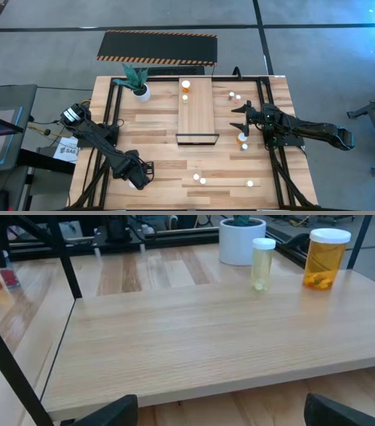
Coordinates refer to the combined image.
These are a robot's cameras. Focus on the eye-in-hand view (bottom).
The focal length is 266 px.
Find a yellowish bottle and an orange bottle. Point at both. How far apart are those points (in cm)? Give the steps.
Yellowish bottle: at (262, 262), depth ≈ 33.9 cm
Orange bottle: at (324, 257), depth ≈ 34.1 cm
Difference in the image plane ≈ 8.2 cm
Depth difference = 34.1 − 33.9 = 0.2 cm
Straight-line distance = √(difference in the image plane² + depth difference²) = √(8.2² + 0.2²) = 8.2 cm
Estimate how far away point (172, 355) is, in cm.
26.3
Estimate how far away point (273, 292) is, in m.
0.375
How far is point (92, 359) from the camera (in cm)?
25.7
